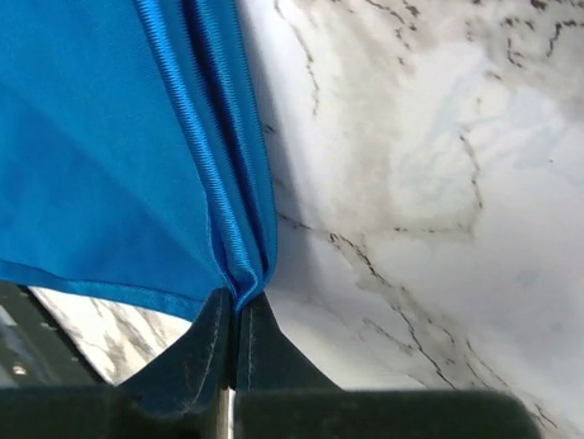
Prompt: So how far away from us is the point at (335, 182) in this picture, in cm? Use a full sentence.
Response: From where the picture was taken, the point at (335, 182) is about 12.3 cm away.

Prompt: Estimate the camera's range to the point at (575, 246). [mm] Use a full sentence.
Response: The point at (575, 246) sits 101 mm from the camera.

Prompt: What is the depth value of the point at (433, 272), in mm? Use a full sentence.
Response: From where the picture was taken, the point at (433, 272) is about 121 mm away.

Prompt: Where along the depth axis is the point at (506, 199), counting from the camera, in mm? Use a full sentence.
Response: The depth of the point at (506, 199) is 104 mm.

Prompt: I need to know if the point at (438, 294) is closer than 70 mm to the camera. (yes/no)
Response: no

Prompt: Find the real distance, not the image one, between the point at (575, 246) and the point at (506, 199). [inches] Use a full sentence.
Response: The point at (575, 246) and the point at (506, 199) are 0.6 in apart.

